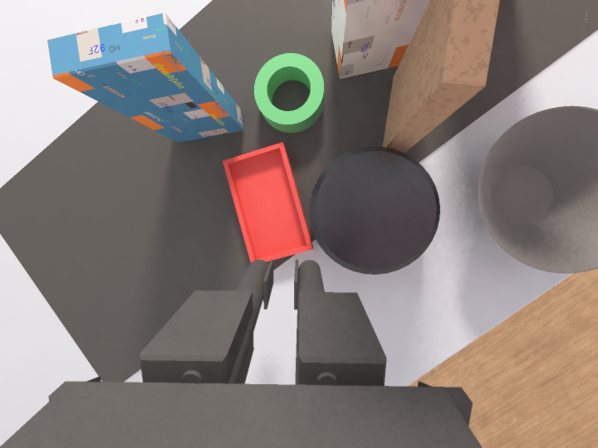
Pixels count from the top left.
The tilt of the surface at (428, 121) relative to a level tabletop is 90°.
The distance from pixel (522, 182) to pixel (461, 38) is 144 millimetres.
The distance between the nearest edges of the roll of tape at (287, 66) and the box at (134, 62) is 16 millimetres.
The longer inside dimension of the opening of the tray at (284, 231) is 77 millimetres.
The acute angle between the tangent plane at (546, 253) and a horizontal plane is 53°.
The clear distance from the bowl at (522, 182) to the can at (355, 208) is 21 millimetres.
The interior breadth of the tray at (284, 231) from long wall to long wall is 42 millimetres.
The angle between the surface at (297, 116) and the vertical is 90°.
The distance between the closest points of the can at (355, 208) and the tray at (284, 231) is 4 millimetres.
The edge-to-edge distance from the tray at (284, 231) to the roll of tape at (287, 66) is 11 millimetres.
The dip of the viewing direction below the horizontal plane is 84°.
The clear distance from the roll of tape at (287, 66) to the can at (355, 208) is 38 millimetres.
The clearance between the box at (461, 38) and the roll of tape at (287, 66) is 49 millimetres.
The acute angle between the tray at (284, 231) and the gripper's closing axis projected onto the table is 74°.
